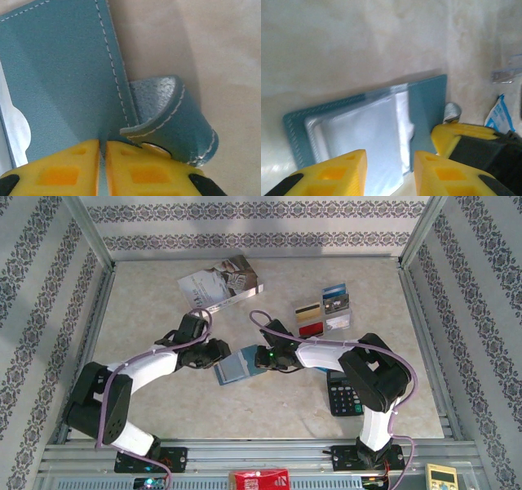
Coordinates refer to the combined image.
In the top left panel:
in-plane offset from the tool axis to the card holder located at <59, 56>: 1.9 cm left / 3.6 cm up
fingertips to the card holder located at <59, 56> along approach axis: 1.4 cm
